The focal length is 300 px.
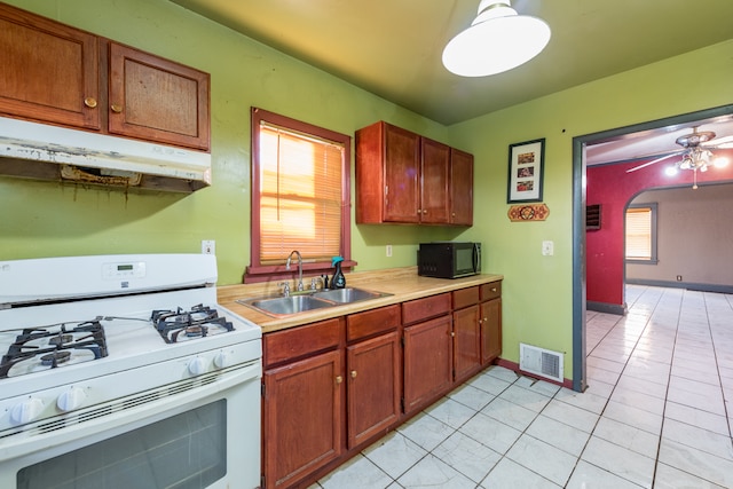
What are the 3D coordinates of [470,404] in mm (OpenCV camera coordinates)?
(781, 1209, 2285)

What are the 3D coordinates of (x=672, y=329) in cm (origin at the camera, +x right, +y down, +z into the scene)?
(409, 113, 404)

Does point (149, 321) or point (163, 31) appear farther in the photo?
point (163, 31)

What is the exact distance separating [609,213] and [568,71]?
3666 mm

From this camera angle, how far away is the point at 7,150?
3.29 feet

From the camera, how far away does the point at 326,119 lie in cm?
230

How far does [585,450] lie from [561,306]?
3.72ft

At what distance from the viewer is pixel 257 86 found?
76.5 inches

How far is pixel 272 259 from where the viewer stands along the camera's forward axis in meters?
2.01

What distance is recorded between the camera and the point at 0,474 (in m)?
0.80

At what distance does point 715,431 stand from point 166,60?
3784 mm

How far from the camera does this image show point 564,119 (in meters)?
2.60

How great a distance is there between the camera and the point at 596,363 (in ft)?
9.89

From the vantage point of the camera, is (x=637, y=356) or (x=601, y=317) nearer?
(x=637, y=356)

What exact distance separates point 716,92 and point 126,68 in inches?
133

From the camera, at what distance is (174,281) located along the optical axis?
4.94ft

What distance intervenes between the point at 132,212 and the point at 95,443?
1.03m

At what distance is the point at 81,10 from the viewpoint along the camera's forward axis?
1.40m

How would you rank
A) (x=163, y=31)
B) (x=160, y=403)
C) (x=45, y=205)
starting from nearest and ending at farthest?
(x=160, y=403) → (x=45, y=205) → (x=163, y=31)

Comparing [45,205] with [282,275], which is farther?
[282,275]

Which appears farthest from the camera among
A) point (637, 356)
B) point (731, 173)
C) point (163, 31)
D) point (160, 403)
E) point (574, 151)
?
point (731, 173)

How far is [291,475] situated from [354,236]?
1.60 m

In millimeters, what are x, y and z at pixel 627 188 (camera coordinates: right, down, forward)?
(4141, -892, 4816)
